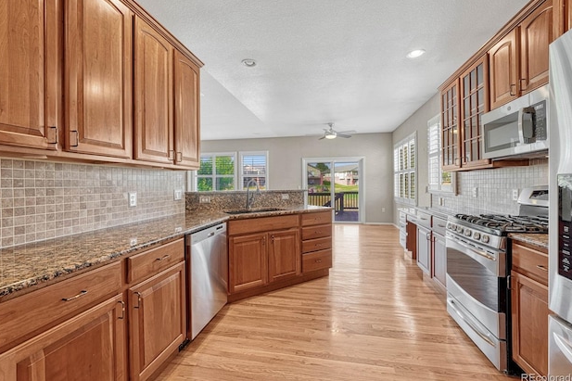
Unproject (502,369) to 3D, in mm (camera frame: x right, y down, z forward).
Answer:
(1369, 1128, 1704)

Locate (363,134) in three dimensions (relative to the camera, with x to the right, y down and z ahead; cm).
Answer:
(226, -162, 775)

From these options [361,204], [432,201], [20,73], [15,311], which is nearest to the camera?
[15,311]

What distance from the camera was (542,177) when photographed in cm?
222

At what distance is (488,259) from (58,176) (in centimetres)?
280

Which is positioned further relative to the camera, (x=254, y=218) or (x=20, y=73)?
(x=254, y=218)

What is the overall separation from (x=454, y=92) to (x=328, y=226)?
2.14 meters

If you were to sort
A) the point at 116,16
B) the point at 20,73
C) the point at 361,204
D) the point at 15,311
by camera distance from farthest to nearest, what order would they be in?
the point at 361,204
the point at 116,16
the point at 20,73
the point at 15,311

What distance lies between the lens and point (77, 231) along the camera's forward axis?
1.75 m

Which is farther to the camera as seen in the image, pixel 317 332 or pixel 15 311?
pixel 317 332

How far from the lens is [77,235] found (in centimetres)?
169

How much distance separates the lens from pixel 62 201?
166 centimetres

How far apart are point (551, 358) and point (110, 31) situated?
2.94 m

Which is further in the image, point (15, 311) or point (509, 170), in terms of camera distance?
point (509, 170)

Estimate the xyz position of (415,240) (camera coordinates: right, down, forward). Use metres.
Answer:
(1.77, 0.68, 3.67)

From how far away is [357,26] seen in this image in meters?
2.33

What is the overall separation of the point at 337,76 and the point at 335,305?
2.76 meters

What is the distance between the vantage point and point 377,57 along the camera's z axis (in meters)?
2.93

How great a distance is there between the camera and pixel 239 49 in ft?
9.04

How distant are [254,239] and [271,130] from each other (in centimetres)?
488

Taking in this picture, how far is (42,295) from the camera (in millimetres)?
962

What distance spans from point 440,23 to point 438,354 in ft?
8.66

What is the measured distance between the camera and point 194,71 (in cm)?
257
